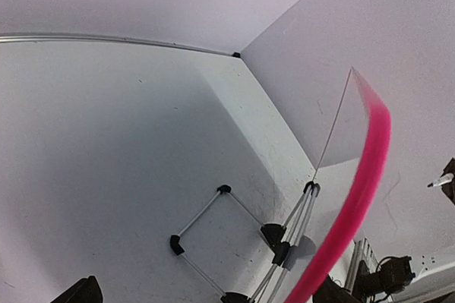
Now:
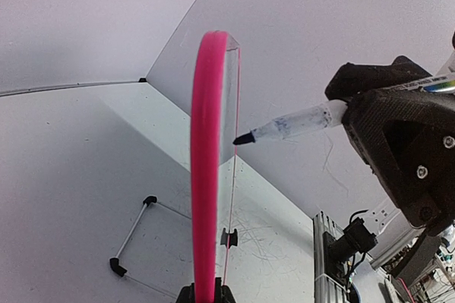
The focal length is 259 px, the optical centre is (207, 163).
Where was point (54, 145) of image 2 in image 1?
[142, 106]
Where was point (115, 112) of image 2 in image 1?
[206, 84]
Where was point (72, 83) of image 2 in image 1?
[168, 41]
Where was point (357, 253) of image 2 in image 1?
[382, 292]
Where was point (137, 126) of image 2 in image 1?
[224, 104]
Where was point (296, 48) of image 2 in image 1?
[396, 73]
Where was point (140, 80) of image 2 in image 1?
[234, 55]
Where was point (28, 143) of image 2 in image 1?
[116, 98]
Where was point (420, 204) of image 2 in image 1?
on the gripper
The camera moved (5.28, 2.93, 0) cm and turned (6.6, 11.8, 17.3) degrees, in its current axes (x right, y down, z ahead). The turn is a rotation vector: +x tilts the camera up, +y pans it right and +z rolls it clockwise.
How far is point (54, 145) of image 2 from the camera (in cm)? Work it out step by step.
Same point in image 1: (142, 106)
Lens distortion: too large to triangulate
Depth ≈ 37.1 cm
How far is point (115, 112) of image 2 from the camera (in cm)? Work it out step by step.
Same point in image 1: (206, 84)
Lens distortion: too large to triangulate
Depth ≈ 56.0 cm
